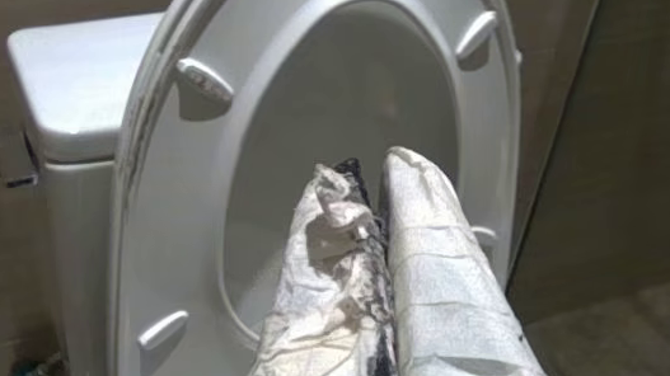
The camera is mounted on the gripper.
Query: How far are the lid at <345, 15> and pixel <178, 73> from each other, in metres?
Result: Around 0.126 m.
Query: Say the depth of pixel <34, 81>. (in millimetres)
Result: Roughly 654 mm.
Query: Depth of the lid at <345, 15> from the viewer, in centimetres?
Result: The camera is 59.5 cm from the lid at <345, 15>.
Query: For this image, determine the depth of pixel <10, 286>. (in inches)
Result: I'd say 39.2 in.
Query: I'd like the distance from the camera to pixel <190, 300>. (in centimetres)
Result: 64.7 cm or so.
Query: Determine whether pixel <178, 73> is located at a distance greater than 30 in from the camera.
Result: nope
